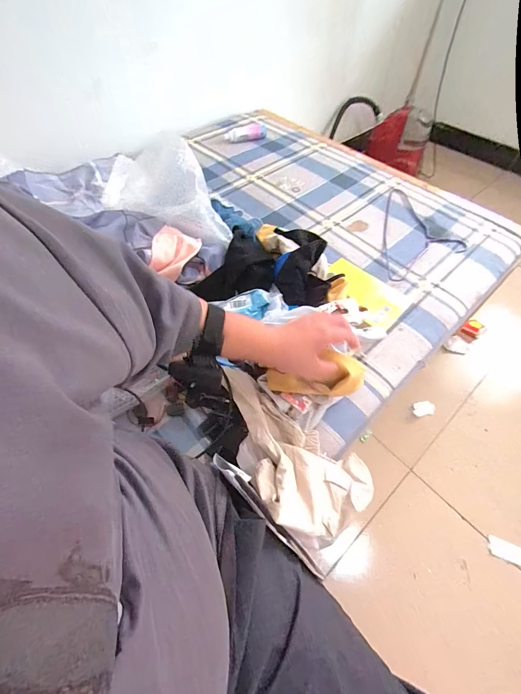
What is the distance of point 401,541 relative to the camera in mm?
876

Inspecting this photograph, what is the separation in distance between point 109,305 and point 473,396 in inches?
50.36

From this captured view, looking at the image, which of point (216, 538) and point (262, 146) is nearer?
point (216, 538)

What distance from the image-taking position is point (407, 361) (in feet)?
2.218

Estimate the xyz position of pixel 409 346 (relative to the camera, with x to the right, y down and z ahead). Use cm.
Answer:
(33.1, -0.1, 69.3)

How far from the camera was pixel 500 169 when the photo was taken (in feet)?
6.753

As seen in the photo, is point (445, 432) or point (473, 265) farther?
point (445, 432)

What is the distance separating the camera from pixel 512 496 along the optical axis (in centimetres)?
94.9

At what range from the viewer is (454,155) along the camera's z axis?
2028 mm

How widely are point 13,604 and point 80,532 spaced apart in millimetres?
33

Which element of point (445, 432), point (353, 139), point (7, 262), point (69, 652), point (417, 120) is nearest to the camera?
point (69, 652)

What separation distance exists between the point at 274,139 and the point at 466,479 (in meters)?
1.377

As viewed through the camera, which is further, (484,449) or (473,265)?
(484,449)

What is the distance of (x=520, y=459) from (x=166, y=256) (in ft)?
4.013

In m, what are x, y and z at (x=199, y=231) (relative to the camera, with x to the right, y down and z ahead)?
(-0.132, -0.250, 0.678)

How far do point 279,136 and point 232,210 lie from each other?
60.1 cm

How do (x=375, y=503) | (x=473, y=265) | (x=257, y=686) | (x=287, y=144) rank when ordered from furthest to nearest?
(x=287, y=144)
(x=375, y=503)
(x=473, y=265)
(x=257, y=686)

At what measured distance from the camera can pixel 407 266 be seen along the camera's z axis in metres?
0.822

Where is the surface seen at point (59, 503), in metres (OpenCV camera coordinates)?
(-0.090, 0.070, 0.139)

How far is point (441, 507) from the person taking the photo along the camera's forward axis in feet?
3.048

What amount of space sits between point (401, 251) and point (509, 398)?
75.1 centimetres

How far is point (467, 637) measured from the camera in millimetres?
729

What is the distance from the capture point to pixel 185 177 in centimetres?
65.9
